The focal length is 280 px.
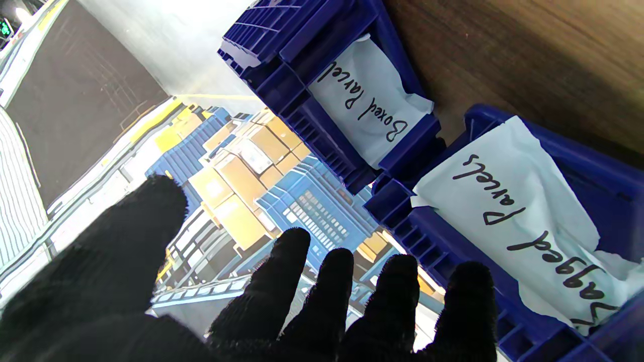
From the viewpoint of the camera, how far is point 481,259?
18.4 cm

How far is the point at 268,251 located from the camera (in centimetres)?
49.5

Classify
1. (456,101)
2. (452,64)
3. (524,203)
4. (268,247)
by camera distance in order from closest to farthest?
(524,203), (452,64), (456,101), (268,247)

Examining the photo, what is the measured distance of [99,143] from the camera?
25.98 inches

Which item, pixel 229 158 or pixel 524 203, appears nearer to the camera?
pixel 524 203

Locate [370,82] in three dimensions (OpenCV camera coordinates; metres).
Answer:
(0.064, -0.108, 0.288)

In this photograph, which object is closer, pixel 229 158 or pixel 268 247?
pixel 268 247

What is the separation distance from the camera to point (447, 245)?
19.7cm

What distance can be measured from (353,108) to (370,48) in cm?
6.1

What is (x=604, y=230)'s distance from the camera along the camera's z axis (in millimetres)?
167

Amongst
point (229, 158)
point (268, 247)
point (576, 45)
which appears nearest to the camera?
point (576, 45)

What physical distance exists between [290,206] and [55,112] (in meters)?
0.72

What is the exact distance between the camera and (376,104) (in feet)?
1.01

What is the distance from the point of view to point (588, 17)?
0.13 metres

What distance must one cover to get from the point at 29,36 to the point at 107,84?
13.26 inches

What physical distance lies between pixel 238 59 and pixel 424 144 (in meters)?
0.22

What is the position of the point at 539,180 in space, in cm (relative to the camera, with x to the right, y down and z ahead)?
(16.3, -0.4, 19.3)

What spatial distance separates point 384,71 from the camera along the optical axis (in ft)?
0.93

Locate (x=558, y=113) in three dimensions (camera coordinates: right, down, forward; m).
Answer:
(0.176, -0.051, 0.191)

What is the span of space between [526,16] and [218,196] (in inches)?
20.04

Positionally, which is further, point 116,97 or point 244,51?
point 116,97

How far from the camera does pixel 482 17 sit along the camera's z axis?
182 mm

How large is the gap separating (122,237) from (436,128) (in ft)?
0.84
